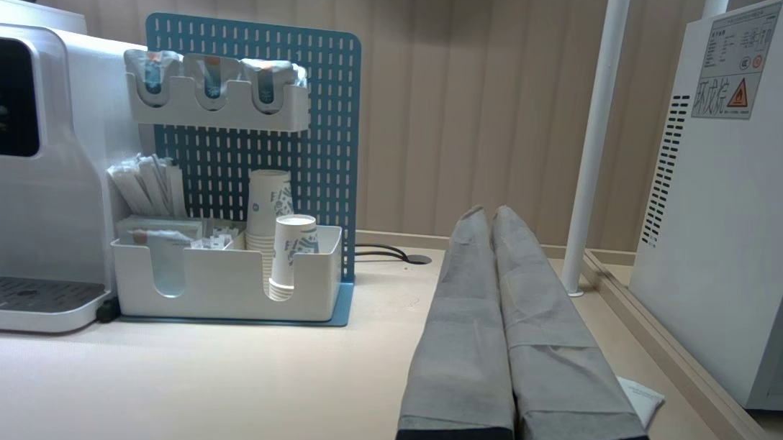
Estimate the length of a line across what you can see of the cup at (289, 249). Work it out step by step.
Actual span ≈ 5.5 cm
Edge pixels: (274, 248), (317, 252)
Span in the image = √((317 - 274)² + (252 - 248)²) = 43 px
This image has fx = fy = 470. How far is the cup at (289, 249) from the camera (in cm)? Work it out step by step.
Distance from the camera = focal length · actual span / span in the image = 470 · 5.5 / 43 = 60.1 cm
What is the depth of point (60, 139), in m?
0.550
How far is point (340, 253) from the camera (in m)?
0.696
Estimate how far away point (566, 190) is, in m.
1.011
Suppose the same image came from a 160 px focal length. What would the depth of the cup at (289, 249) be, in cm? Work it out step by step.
Distance from the camera = focal length · actual span / span in the image = 160 · 5.5 / 43 = 20.5 cm
